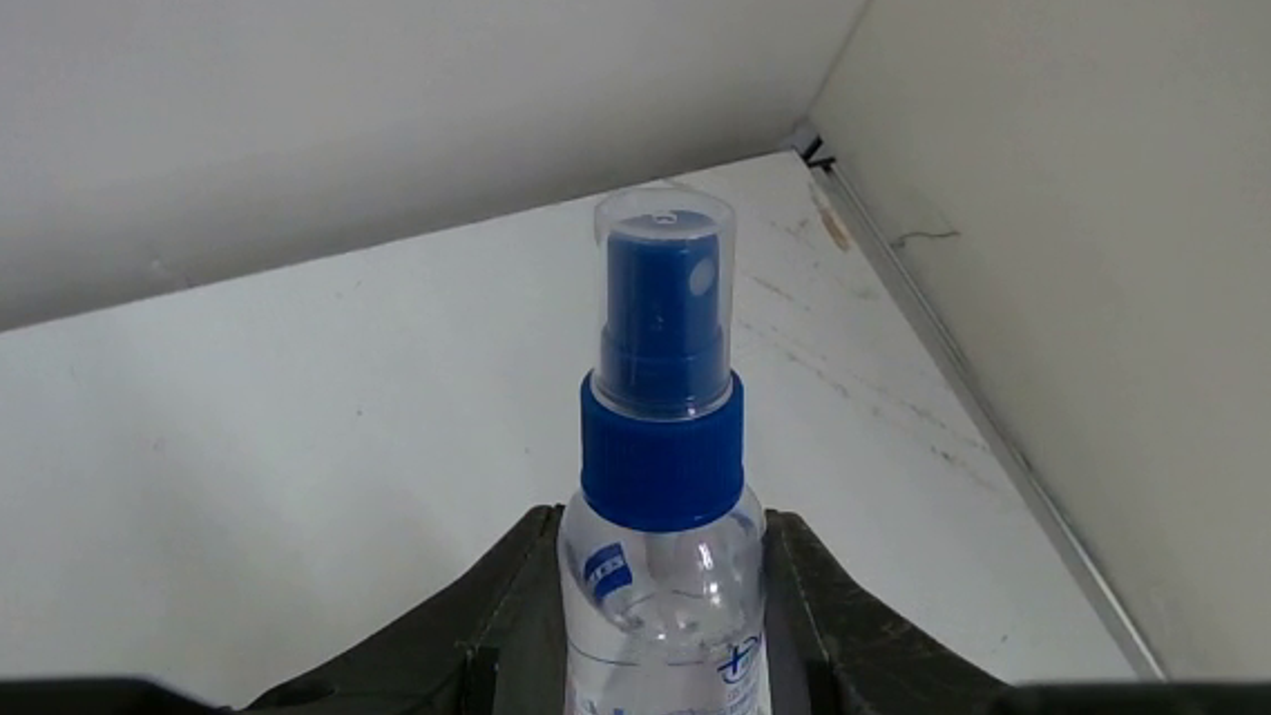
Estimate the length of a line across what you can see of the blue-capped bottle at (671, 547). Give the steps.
Actual size ~ 2.9 cm
Edges: (559, 547), (760, 547)
Size in pixels = 760 - 559 = 201 px
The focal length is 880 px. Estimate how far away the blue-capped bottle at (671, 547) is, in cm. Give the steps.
Distance = focal length * actual size / size in pixels = 880 * 2.9 / 201 = 12.7 cm
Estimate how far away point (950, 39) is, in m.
0.455
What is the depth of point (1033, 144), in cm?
43.7
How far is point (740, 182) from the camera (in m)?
0.494
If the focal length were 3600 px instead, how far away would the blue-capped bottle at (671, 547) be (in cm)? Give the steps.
Distance = focal length * actual size / size in pixels = 3600 * 2.9 / 201 = 51.9 cm
